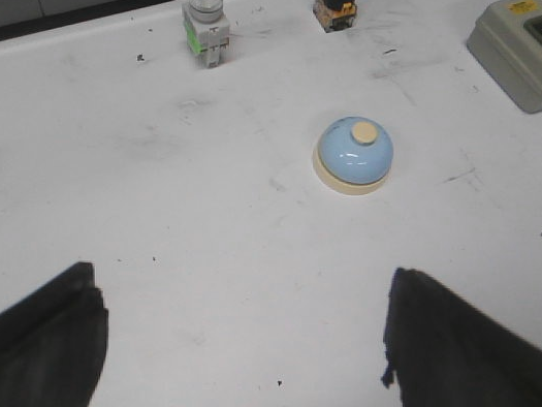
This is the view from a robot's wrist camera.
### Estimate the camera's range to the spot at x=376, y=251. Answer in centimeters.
38.7 cm

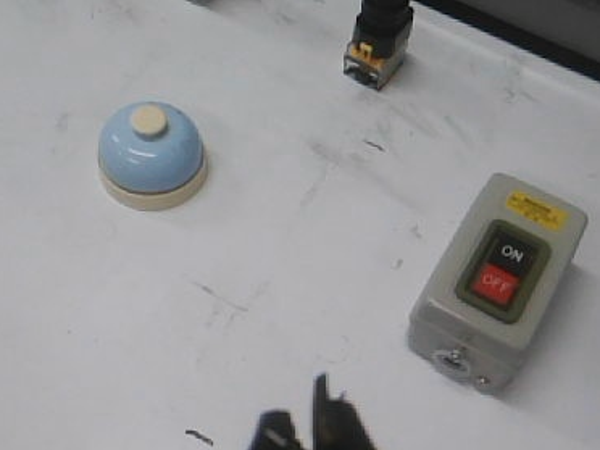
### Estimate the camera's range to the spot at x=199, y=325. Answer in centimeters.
41.6 cm

